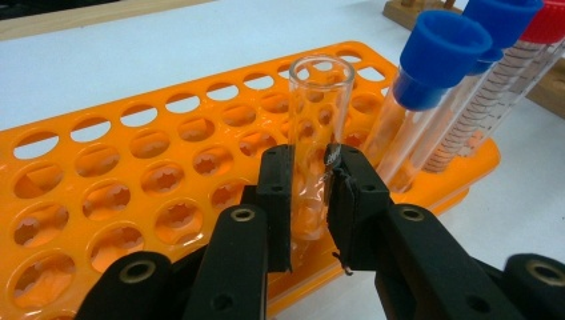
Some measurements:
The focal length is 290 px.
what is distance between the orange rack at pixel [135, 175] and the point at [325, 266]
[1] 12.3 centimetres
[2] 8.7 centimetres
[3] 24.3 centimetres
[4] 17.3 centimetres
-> 2
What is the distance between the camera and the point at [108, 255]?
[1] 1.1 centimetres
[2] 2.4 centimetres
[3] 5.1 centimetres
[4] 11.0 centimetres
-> 4
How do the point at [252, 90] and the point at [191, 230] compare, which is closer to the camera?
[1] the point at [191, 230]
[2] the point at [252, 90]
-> 1
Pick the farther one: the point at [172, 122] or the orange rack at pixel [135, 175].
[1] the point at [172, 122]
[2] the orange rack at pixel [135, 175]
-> 1
